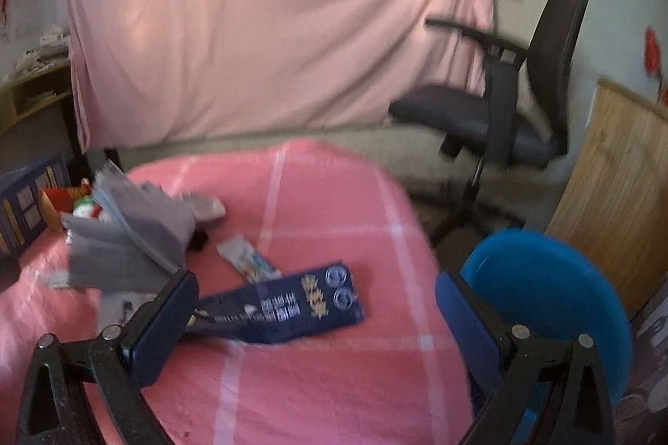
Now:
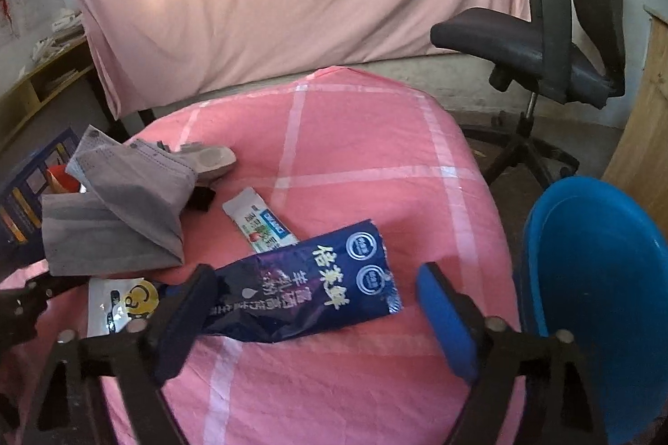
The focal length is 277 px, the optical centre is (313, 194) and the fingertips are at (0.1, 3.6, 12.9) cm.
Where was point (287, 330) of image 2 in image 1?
[282, 334]
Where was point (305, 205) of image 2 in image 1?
[286, 251]
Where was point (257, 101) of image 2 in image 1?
[242, 163]
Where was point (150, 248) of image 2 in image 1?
[160, 274]
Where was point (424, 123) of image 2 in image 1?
[379, 194]
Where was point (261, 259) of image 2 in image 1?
[260, 285]
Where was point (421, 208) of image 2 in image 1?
[376, 255]
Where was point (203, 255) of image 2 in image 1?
[203, 284]
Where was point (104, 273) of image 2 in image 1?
[121, 290]
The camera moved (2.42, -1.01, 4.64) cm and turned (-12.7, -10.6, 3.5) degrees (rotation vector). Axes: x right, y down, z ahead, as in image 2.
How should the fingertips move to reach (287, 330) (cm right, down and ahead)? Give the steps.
Same point in image 1: (282, 334)
Lens distortion: too large to triangulate
Estimated depth ≈ 10.1 cm
Right of the camera ≈ -1.1 cm
Down from the camera ≈ 5.4 cm
Offset = (right, down, depth) - fingertips = (-1.1, 5.4, 10.1) - (0.1, 3.6, 12.9) = (-1.2, 1.8, -2.8) cm
Is that point where the fingertips would close? maybe
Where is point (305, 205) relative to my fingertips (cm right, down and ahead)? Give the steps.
Same point in image 1: (286, 251)
Lens distortion: small
With the camera's turn undone = (286, 251) rotated by (12.7, 10.6, -3.5) degrees = (339, 189)
Disparity in x = 339 - 305 = 34 px
Pixels from centre = 339 - 313 = 26 px
Depth = (focal length * move right - pixels from centre * move ahead) / disparity = (277 * 2.42 - 26 * 4.64) / 34 = (670.34 - 120.64) / 34 = 549.7 / 34 = 16.2 cm
Right of the camera = (x - centre x) * depth / focal length = (305 - 313) * 16.2 / 277 = -0.5 cm
Down from the camera = (y - centre y) * depth / focal length = (205 - 194) * 16.2 / 277 = 0.6 cm
Offset = (right, down, depth) - fingertips = (-0.5, 0.6, 16.2) - (0.1, 3.6, 12.9) = (-0.6, -3.0, 3.3) cm
Is that point where the fingertips would close? no
